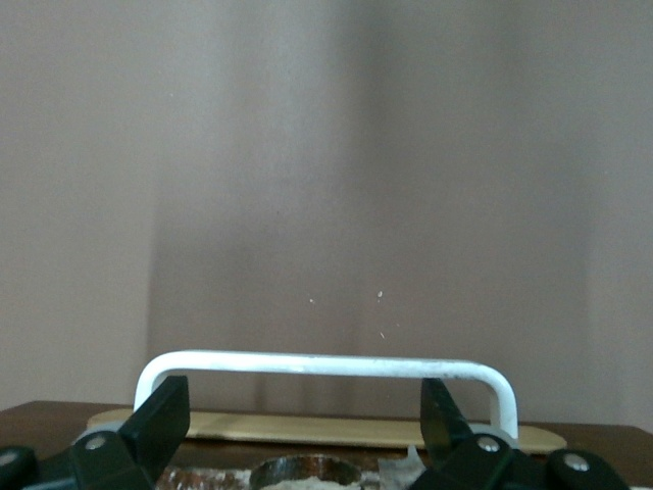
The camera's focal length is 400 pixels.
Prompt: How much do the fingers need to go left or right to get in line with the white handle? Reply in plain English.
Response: About 2.2 inches to the left.

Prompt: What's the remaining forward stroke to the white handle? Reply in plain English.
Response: Estimated 0.6 inches.

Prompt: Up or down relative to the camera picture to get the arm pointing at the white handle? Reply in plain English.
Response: Go up to aim at the white handle.

